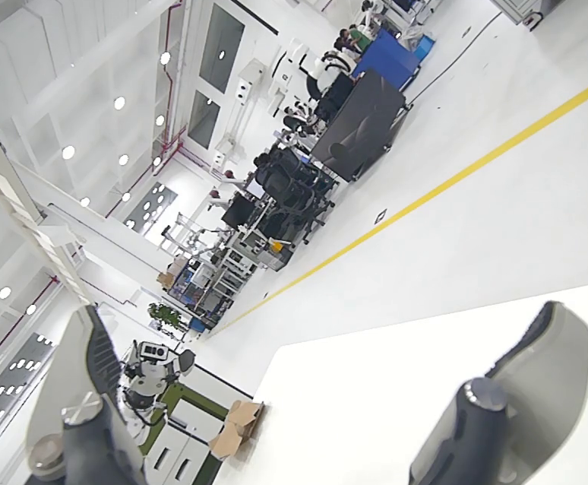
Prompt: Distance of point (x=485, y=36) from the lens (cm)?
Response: 340.9 cm or so.

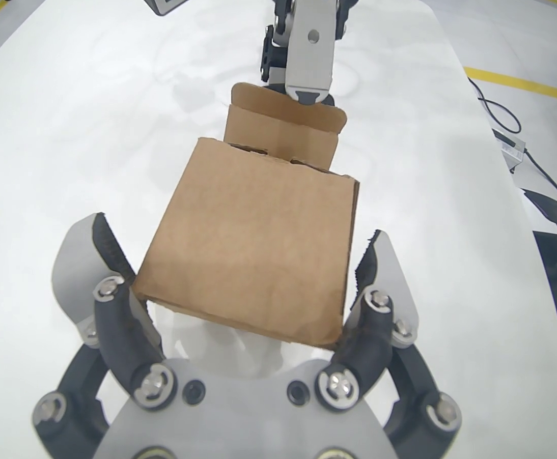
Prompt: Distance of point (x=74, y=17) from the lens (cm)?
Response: 25.7 cm or so.

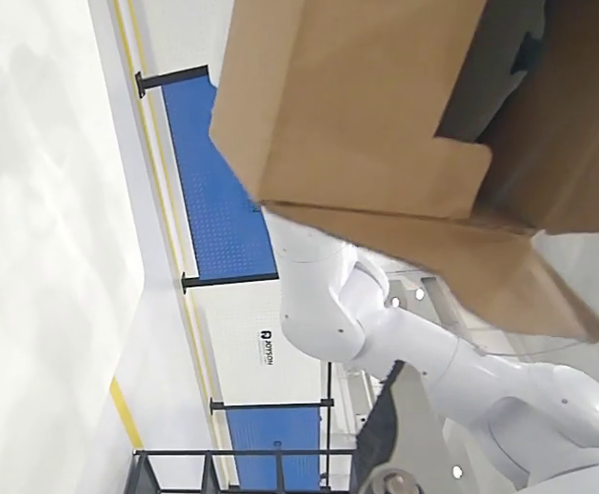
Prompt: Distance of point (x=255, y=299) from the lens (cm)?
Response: 363.1 cm or so.

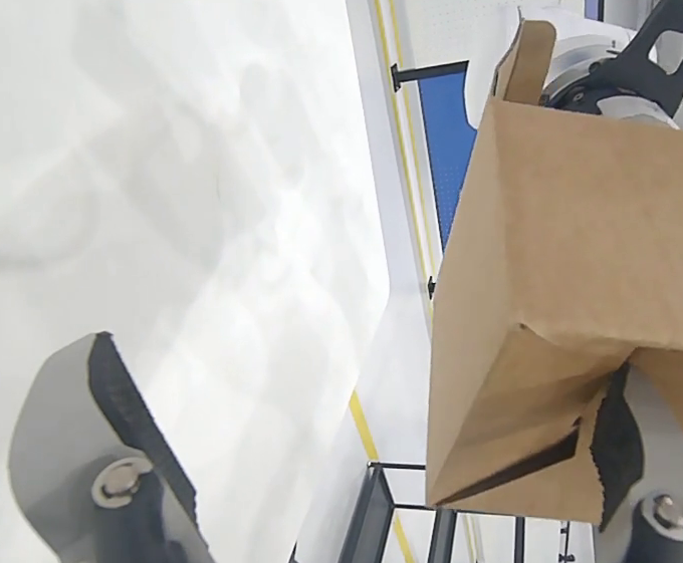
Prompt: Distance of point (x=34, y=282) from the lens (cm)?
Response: 21.0 cm or so.

